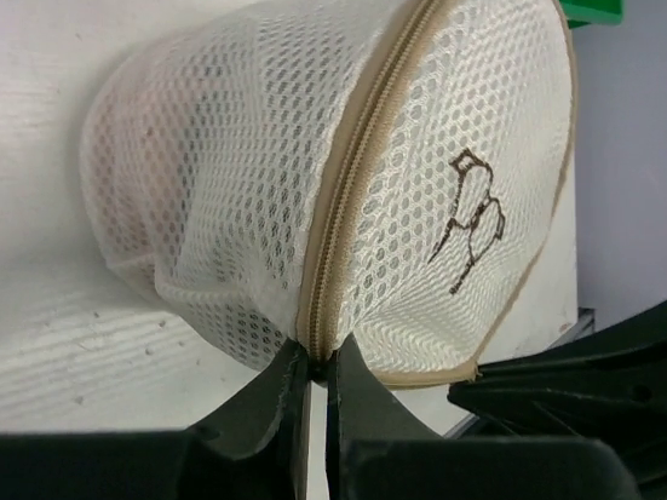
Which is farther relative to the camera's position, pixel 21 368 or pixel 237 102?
pixel 21 368

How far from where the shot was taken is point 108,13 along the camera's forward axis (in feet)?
0.74

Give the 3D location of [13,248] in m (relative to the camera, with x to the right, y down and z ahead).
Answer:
(-0.135, -0.001, 0.205)

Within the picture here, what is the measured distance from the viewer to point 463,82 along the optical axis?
137mm

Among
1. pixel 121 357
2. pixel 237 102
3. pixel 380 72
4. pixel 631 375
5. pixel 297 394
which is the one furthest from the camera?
pixel 121 357

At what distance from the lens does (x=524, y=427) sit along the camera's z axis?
0.735 ft

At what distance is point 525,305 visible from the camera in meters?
0.56

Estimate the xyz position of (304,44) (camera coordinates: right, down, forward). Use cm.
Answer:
(-0.8, -5.6, 12.9)

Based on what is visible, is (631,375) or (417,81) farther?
(631,375)

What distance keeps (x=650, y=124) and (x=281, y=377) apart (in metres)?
0.71

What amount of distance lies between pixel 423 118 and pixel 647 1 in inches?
26.55

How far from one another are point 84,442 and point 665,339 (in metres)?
0.24

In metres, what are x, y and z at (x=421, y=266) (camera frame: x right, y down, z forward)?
(0.029, 0.005, 0.152)

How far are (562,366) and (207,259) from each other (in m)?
0.17

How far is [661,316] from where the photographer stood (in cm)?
20.9

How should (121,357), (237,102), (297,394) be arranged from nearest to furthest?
(297,394)
(237,102)
(121,357)

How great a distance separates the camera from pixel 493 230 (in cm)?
17.9

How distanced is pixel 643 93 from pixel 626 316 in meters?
0.32

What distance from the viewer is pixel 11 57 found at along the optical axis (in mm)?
201

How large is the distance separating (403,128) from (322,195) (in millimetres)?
29

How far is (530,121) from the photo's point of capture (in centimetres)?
17.4

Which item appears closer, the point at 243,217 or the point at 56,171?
the point at 243,217

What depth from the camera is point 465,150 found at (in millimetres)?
148
